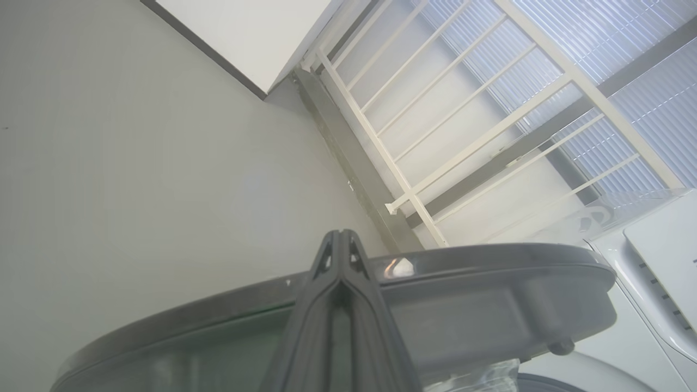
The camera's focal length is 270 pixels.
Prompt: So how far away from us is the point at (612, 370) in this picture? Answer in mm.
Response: Approximately 302 mm

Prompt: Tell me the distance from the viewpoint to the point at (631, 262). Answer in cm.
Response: Approximately 30.6 cm

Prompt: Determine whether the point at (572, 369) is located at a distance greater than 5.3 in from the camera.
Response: Yes

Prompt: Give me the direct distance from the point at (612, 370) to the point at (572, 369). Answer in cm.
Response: Approximately 4.4 cm

